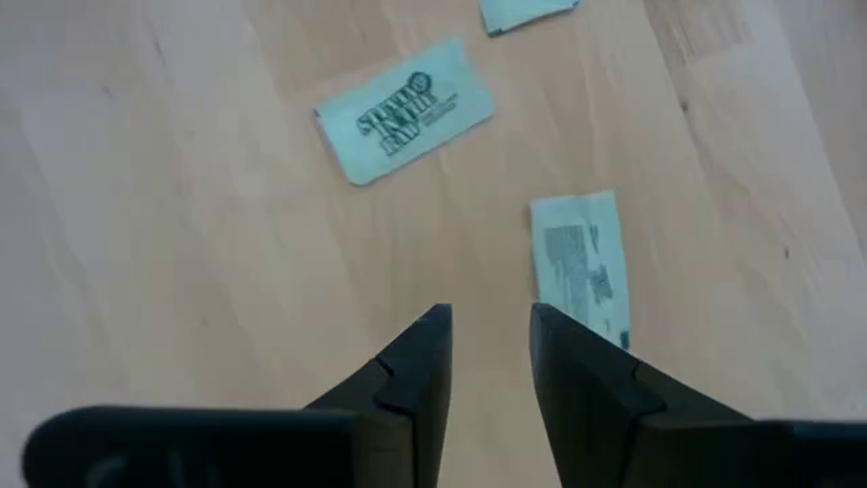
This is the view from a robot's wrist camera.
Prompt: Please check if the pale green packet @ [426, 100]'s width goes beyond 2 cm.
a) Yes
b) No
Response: a

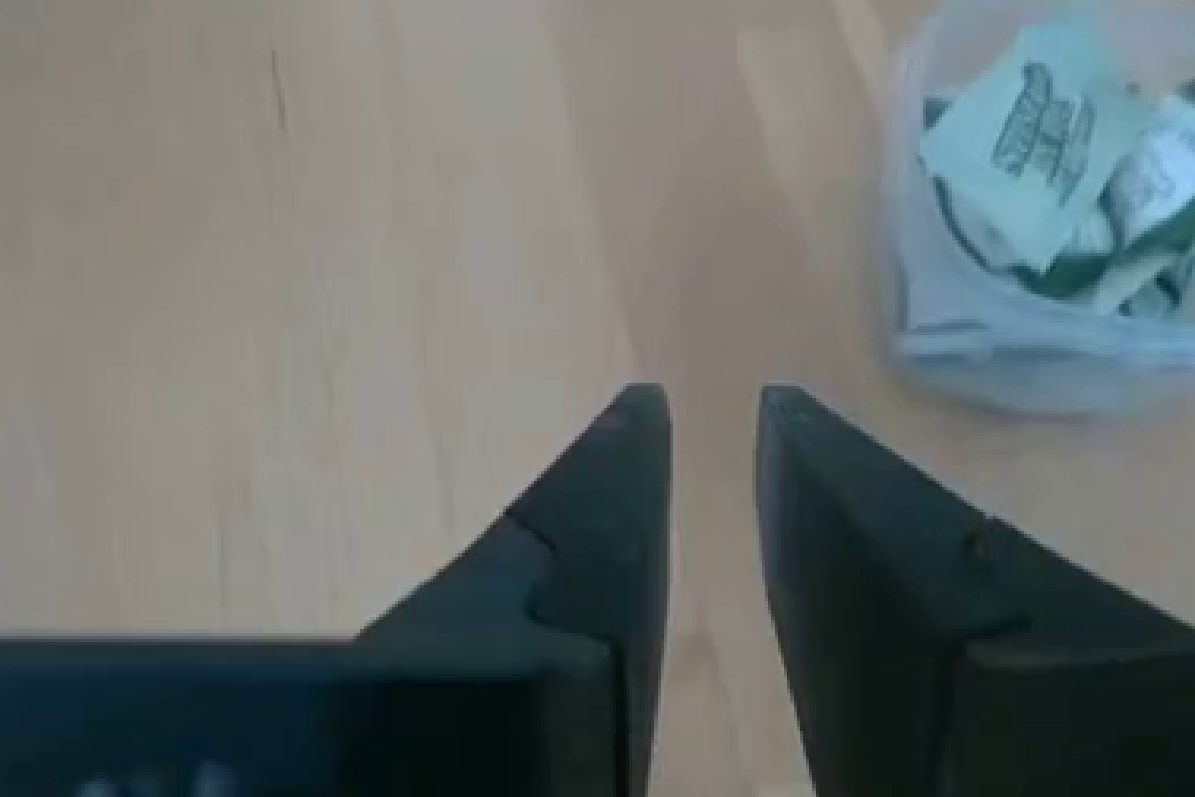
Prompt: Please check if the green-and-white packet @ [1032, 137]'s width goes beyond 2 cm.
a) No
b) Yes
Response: b

